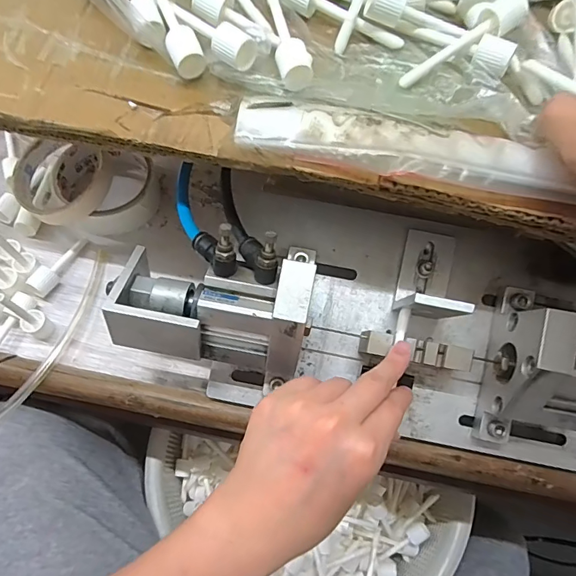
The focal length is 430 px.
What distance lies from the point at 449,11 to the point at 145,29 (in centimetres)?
19.2

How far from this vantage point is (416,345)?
29.1 centimetres

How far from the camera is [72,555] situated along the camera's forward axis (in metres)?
0.329

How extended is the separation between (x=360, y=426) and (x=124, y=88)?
0.800 ft

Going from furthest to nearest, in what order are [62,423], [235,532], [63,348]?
1. [62,423]
2. [63,348]
3. [235,532]

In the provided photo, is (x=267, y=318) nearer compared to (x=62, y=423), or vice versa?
(x=267, y=318)

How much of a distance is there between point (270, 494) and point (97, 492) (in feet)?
0.787

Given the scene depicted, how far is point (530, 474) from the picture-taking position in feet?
1.033

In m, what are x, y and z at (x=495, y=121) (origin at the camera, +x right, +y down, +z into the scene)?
(0.118, -0.093, 0.265)

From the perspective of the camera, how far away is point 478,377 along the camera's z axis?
31.8 centimetres

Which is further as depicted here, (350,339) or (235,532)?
(350,339)

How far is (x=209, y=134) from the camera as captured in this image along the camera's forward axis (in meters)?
0.262

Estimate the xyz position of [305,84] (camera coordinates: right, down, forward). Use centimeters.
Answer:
(1.0, -11.6, 26.6)

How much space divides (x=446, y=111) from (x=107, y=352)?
294 millimetres

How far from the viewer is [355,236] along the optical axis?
33.2 cm

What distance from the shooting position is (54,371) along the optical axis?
0.325 metres

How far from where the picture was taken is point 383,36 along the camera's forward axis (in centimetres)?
28.7

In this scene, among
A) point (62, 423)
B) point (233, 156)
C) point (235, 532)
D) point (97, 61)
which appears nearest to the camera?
point (235, 532)

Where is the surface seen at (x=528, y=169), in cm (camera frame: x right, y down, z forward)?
(12.4, -6.0, 23.9)

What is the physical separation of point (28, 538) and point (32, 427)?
88mm

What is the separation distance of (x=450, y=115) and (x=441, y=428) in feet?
0.684

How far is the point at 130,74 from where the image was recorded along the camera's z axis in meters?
0.283

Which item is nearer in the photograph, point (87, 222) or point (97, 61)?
point (97, 61)
